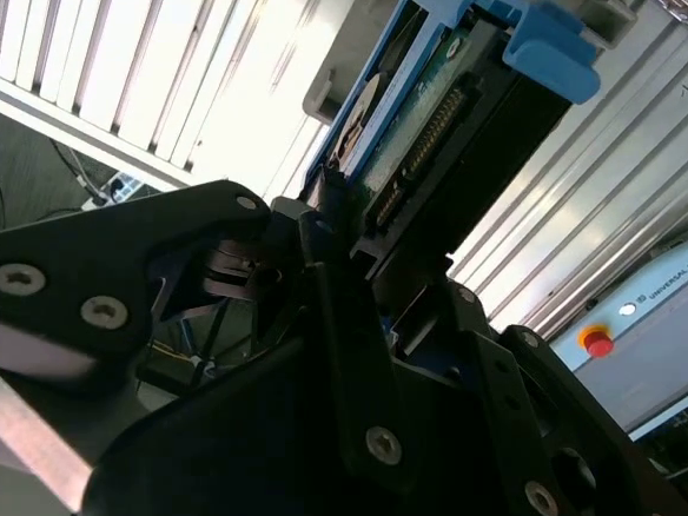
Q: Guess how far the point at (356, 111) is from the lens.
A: Around 8.0 in
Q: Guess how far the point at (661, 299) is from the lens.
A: Around 20.1 in
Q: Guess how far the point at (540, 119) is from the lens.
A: Around 4.0 in
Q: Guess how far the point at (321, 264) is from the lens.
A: Around 3.8 in
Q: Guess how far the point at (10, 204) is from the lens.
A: Around 57.7 in
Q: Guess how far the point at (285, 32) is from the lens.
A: Around 16.3 in
